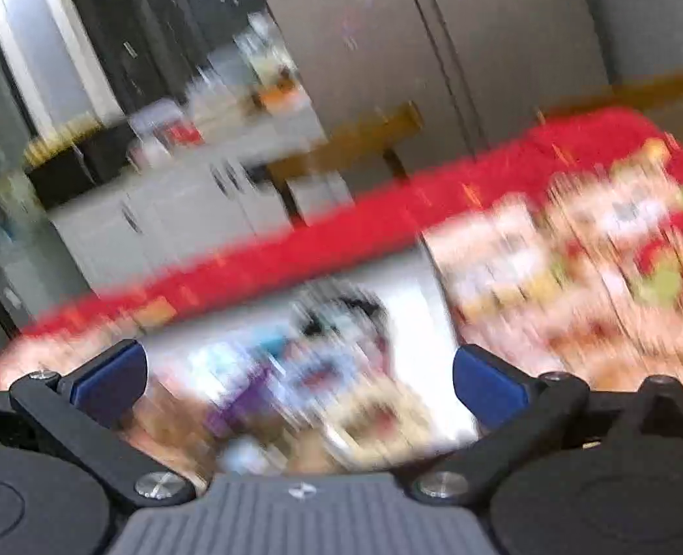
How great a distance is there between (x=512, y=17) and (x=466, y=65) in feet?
0.677

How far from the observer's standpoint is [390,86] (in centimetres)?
132.0

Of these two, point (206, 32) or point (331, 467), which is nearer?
point (331, 467)

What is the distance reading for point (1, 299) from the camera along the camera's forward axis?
173.0 centimetres

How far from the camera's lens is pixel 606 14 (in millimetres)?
1155

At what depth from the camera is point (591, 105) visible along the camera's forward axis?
2.062 ft

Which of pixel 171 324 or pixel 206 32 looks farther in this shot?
pixel 206 32

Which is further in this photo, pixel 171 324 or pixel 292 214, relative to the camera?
pixel 292 214

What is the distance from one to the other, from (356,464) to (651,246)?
25.8cm

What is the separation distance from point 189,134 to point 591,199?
183.4 cm

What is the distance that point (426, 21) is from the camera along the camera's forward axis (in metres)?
1.225

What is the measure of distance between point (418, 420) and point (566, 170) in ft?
1.111

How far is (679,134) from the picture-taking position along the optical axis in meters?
0.467

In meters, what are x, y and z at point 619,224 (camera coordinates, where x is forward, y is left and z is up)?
(0.345, -0.225, 0.037)

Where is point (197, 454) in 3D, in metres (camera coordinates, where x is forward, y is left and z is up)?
(0.274, 0.085, -0.110)

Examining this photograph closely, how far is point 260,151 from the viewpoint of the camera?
70.36 inches

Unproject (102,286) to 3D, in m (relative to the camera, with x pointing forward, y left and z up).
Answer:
(2.120, 1.131, -0.063)

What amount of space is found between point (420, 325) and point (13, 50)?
2638 mm

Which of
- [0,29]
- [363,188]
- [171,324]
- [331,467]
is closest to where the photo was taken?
[331,467]

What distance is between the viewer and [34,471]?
0.053m

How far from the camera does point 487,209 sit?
18.35 inches

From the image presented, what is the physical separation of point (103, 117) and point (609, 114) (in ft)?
7.451

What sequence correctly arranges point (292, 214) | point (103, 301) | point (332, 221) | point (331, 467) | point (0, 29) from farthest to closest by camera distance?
point (0, 29) → point (292, 214) → point (103, 301) → point (332, 221) → point (331, 467)
